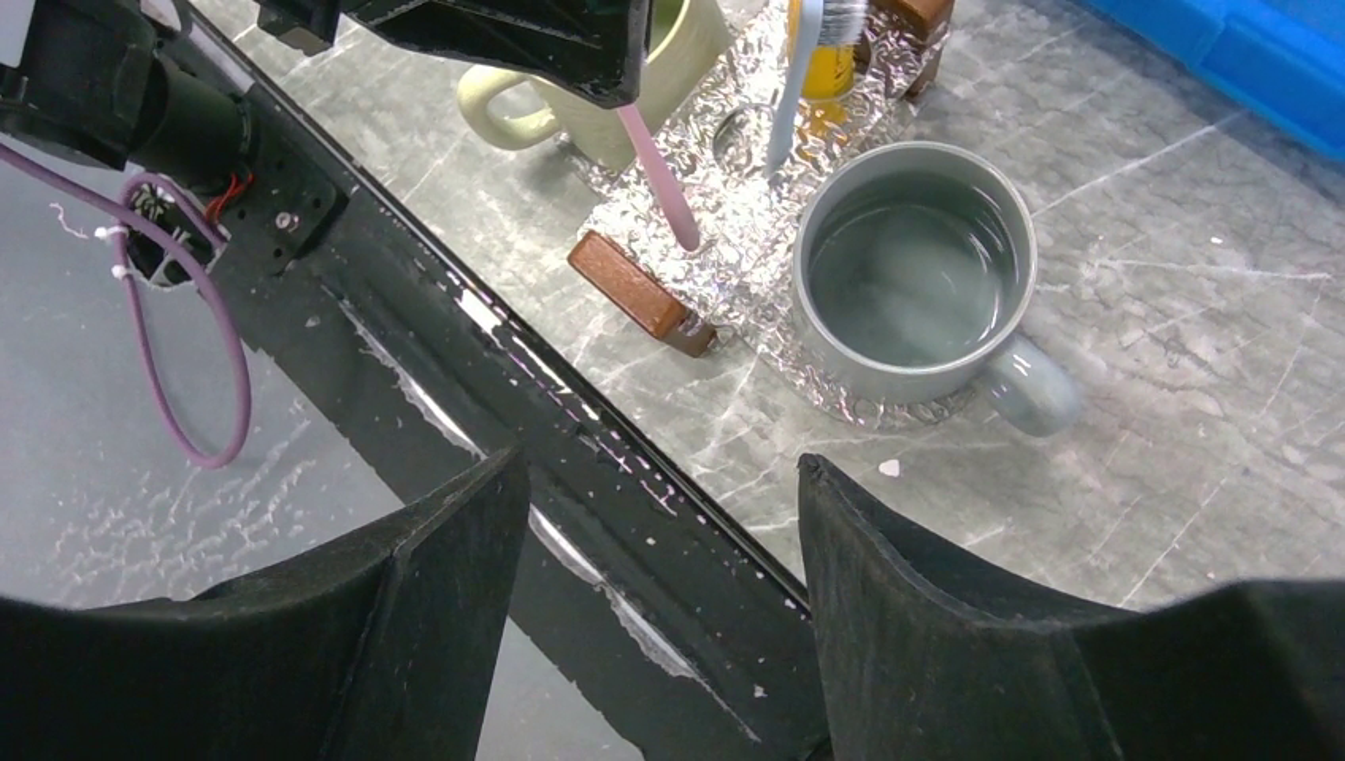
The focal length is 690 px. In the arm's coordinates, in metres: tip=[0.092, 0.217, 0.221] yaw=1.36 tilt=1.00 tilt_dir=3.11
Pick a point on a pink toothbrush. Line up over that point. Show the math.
Pink toothbrush: pixel (665, 186)
Spot straight below the gripper: (785, 455)
Offset right in the image ≈ -0.033 m
Offset up in the image ≈ 0.106 m
Image right, in the arm's axes = (cos(yaw), sin(yaw)) = (cos(1.36), sin(1.36)) = (0.209, 0.978)
Image up, in the arm's axes = (-sin(yaw), cos(yaw)) = (-0.978, 0.209)
Move = offset right * image right + offset up * image up = -0.033 * (0.209, 0.978) + 0.106 * (-0.978, 0.209) = (-0.111, -0.010) m
Goal = tip + move = (0.092, 0.217) + (-0.111, -0.010) = (-0.019, 0.207) m
Distance to move = sqrt((-0.111)^2 + (-0.010)^2) = 0.111 m
Lined up before the move (within 0.02 m)? 0.111 >= 0.02, so no
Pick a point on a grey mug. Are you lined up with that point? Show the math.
Grey mug: pixel (1020, 379)
Spot straight below the gripper: (785, 455)
Offset right in the image ≈ 0.098 m
Offset up in the image ≈ 0.029 m
Image right, in the arm's axes = (cos(yaw), sin(yaw)) = (cos(1.36), sin(1.36)) = (0.209, 0.978)
Image up, in the arm's axes = (-sin(yaw), cos(yaw)) = (-0.978, 0.209)
Move = offset right * image right + offset up * image up = 0.098 * (0.209, 0.978) + 0.029 * (-0.978, 0.209) = (-0.008, 0.102) m
Goal = tip + move = (0.092, 0.217) + (-0.008, 0.102) = (0.084, 0.319) m
Distance to move = sqrt((-0.008)^2 + 0.102^2) = 0.102 m
Lined up (within 0.02 m)? 0.102 >= 0.02, so no
